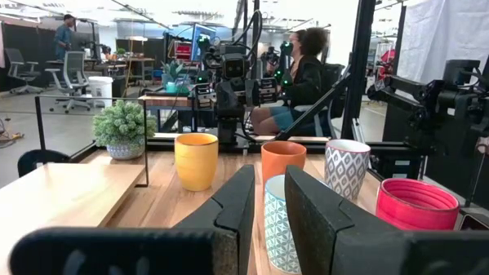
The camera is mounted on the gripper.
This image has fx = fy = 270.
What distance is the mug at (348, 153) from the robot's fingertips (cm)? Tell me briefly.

Looks like 42.4 cm.

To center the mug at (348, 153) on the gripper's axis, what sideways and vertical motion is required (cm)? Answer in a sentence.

The gripper should go 17.4 cm to the right and 15.2 cm down.

